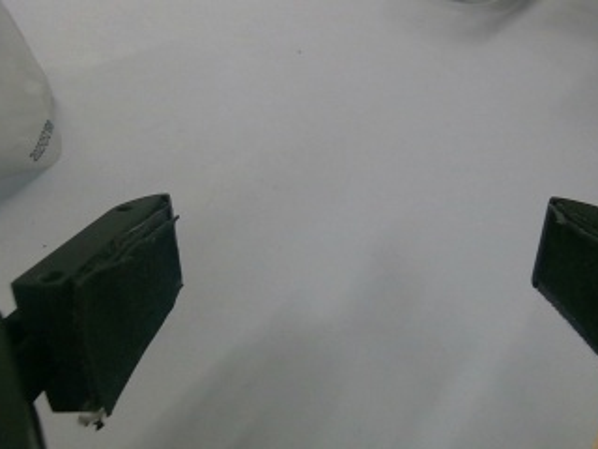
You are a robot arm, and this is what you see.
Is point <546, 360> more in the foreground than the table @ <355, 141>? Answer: Yes
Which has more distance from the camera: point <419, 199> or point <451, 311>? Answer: Point <419, 199> is the more distant one.
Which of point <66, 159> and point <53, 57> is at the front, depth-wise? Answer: I'd say point <66, 159>.
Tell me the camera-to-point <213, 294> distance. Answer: It's roughly 14.8 cm from the lens.
